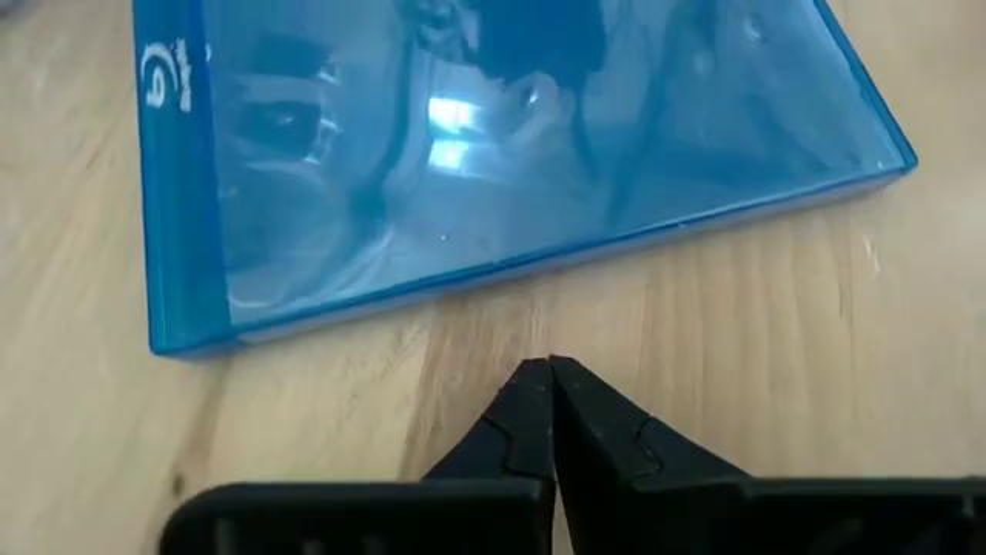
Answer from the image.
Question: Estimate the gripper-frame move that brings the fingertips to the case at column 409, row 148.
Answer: Left by 0.031 meters; up by 0.045 meters; forward by 0.027 meters.

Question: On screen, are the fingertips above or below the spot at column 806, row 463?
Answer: Above.

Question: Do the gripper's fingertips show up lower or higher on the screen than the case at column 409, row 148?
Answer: Lower.

